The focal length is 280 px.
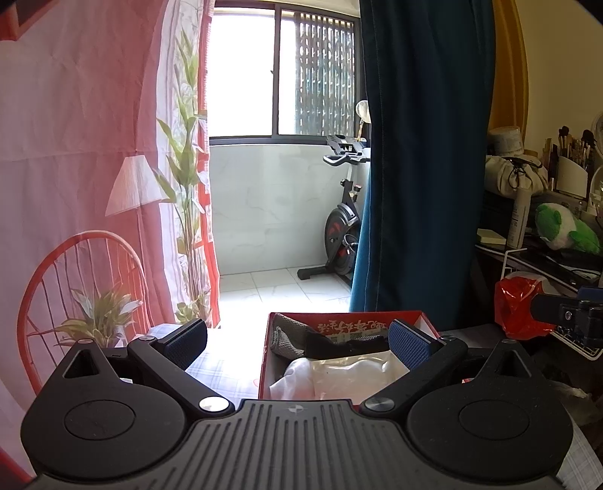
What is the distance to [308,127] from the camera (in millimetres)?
2172

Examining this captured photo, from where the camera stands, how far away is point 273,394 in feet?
1.196

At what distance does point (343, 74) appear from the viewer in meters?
2.125

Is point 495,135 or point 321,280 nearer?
point 495,135

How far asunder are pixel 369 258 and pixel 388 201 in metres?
0.133

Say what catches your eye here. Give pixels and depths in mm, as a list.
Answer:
- checked table (222, 371): 538 mm
- red box (421, 316): 519 mm

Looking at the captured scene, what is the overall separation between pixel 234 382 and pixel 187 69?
908 mm

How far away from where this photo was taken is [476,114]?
0.457 metres

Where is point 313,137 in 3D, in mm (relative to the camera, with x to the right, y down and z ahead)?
(128, -935, 2109)

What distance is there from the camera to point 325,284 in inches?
81.23

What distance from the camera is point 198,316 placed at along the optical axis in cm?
96.6

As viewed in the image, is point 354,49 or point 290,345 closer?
point 290,345

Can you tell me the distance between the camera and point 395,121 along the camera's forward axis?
1.711 feet

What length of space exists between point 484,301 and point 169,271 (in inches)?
37.71

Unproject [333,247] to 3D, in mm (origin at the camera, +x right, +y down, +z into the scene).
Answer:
(264, -56, 2041)

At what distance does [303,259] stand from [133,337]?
1.851 meters

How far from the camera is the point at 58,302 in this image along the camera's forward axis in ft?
1.104

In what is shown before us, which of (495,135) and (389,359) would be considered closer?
(389,359)
